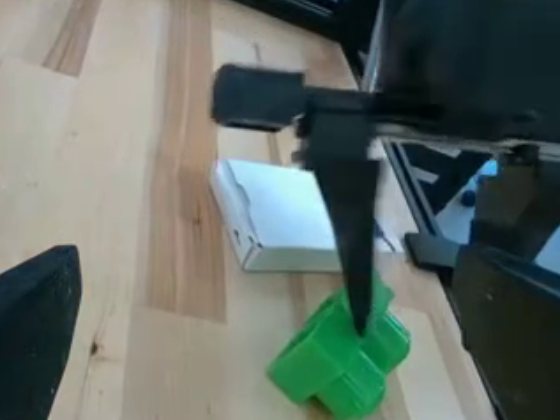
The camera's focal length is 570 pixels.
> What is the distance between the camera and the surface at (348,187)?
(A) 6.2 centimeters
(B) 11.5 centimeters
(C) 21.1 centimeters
(C)
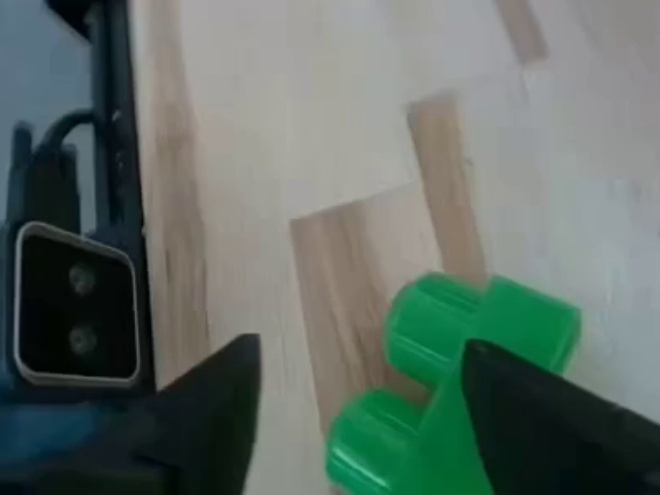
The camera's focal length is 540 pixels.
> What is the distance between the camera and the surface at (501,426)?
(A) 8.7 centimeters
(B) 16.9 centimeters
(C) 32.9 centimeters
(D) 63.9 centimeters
(A)
